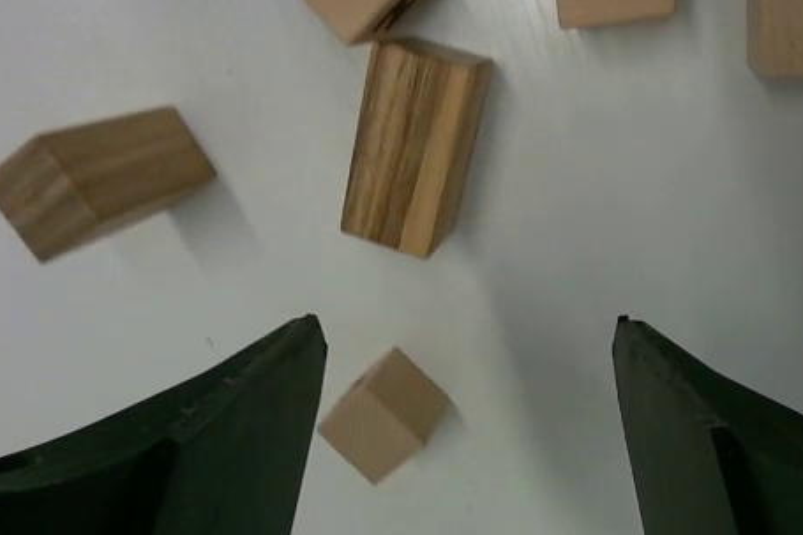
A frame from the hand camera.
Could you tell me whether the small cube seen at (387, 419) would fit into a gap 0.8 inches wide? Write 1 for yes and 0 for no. 0
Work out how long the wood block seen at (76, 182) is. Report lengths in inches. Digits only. 2.5
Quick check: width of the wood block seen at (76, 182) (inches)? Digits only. 1.3
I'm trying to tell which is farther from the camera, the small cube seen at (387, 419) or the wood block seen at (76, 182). small cube
